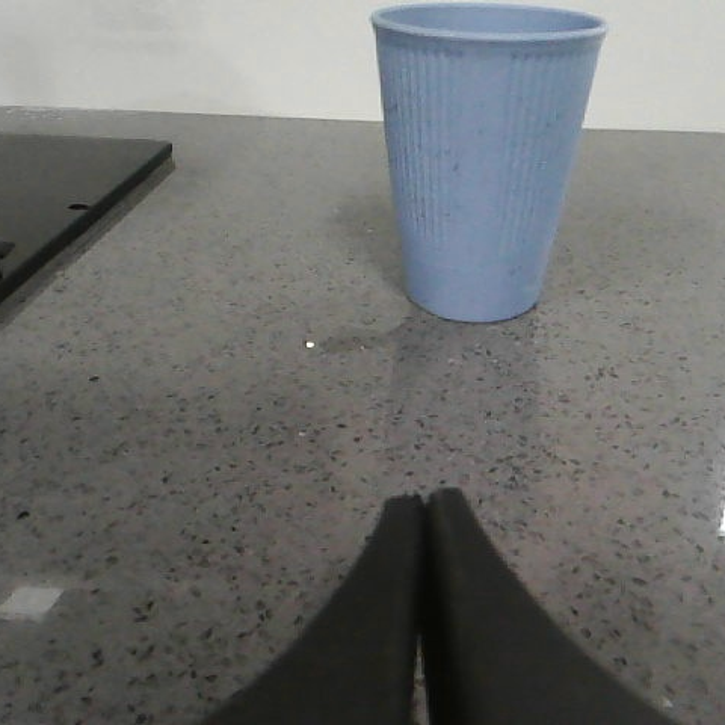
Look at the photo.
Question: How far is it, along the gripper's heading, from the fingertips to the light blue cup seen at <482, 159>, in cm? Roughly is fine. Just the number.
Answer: 15

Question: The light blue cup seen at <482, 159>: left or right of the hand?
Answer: right

